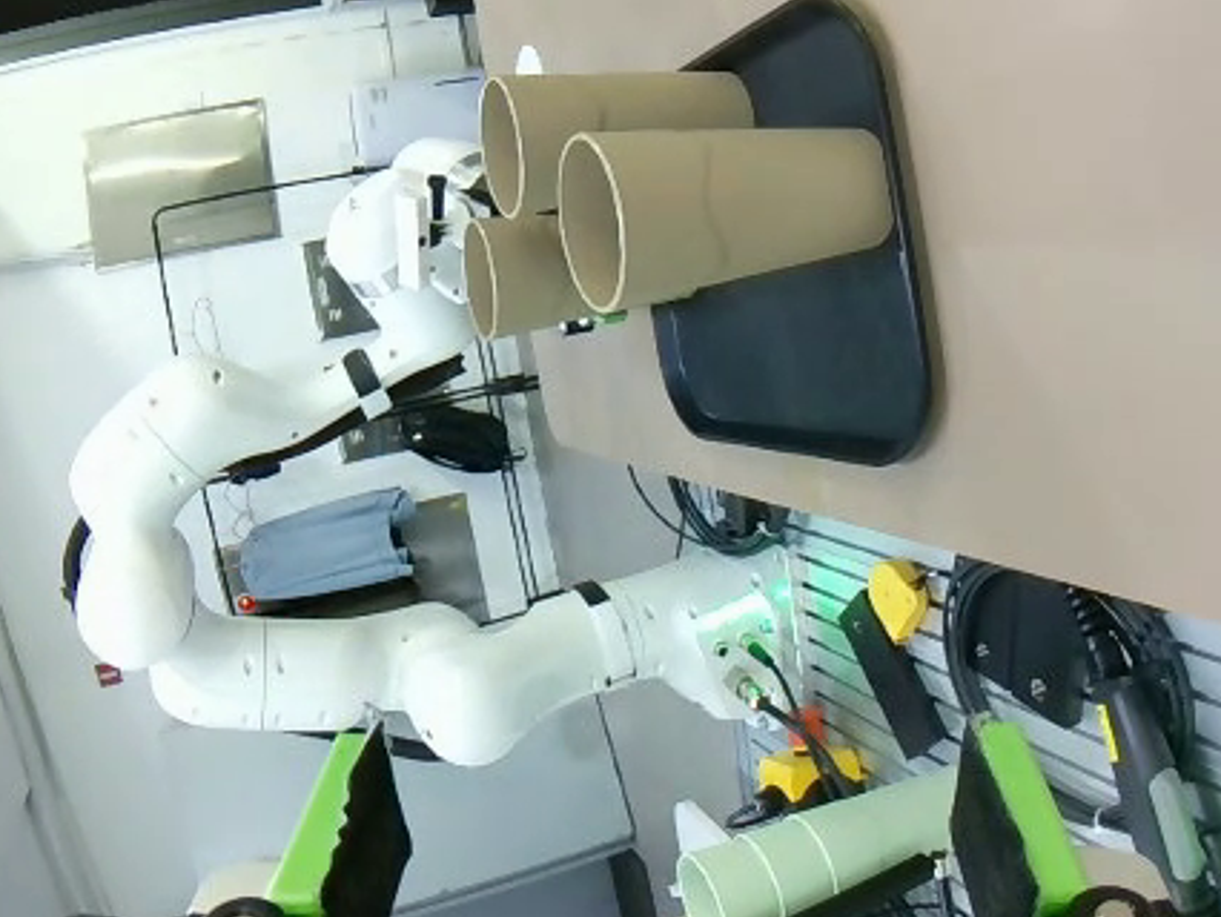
Prompt: I need the 3D location of the cup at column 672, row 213 in the camera's coordinate frame (x right, y down, z forward). What is it in cm?
Response: [0.6, -11.1, 45.7]

